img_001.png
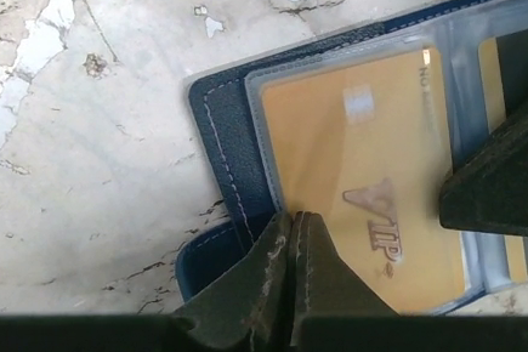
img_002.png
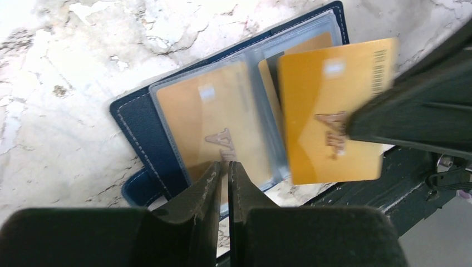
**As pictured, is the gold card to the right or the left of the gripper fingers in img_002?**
Right

